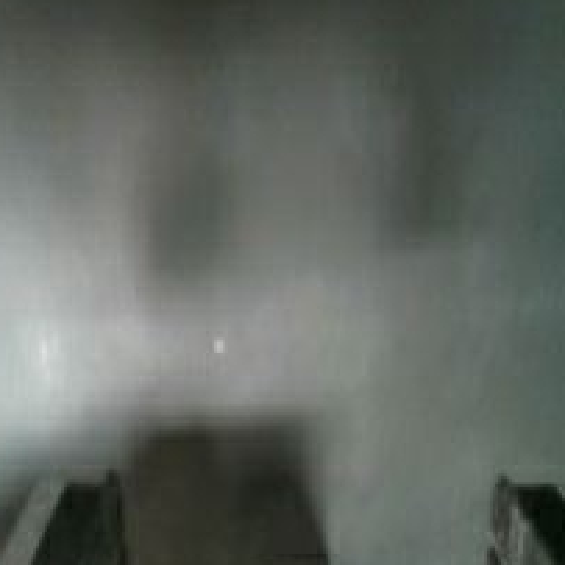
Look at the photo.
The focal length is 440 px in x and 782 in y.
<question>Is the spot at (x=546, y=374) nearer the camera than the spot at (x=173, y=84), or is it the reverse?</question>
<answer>The spot at (x=173, y=84).</answer>
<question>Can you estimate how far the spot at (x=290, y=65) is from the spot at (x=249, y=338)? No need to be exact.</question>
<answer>37 mm.</answer>
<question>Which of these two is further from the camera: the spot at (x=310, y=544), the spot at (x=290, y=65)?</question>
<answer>The spot at (x=310, y=544).</answer>
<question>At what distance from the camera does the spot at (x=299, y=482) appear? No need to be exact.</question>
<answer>117 mm.</answer>
